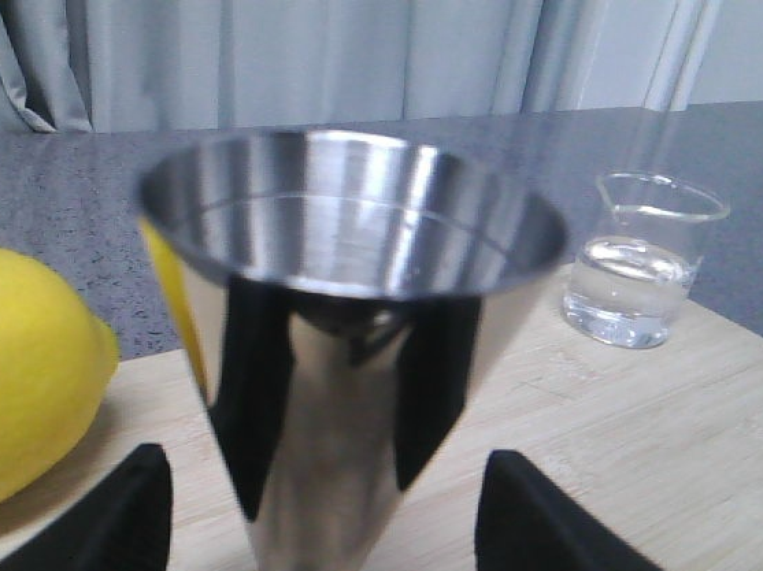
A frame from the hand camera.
From the end effector fingertips to the steel jigger at (344, 412) it is six centimetres.
